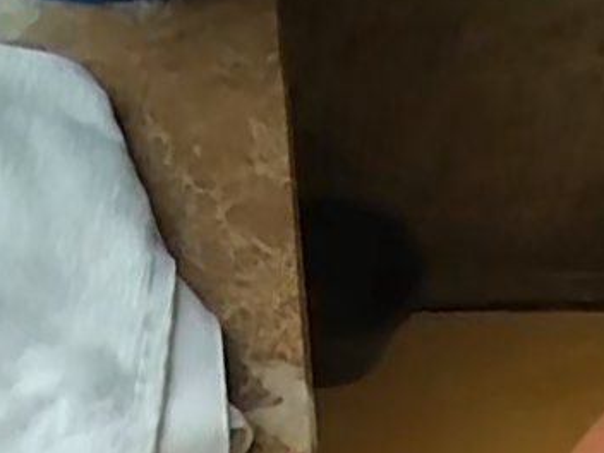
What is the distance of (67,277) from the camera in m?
0.589

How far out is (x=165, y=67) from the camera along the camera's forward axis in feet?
2.386

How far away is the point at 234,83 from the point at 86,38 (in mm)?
101

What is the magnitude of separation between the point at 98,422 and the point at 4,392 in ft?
0.173

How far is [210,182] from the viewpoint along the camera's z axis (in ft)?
2.224

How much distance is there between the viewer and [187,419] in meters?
0.535

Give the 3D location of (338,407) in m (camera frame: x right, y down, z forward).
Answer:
(0.049, 0.243, 1.388)

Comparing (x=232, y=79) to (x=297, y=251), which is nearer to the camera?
(x=297, y=251)

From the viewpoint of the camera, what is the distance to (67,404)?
536mm

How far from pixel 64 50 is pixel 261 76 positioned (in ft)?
0.434

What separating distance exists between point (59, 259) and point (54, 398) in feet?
0.293

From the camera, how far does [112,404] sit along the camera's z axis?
0.540 meters

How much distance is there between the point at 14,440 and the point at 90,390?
4.4cm

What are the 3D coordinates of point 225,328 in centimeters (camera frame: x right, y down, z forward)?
(-4.4, 5.9, 60.3)

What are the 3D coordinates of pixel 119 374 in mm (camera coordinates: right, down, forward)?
(-95, 78, 552)

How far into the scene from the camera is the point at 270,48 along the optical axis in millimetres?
752

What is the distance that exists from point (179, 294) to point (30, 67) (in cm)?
19.1

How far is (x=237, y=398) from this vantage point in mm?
576

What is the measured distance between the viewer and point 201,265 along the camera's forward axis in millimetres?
636
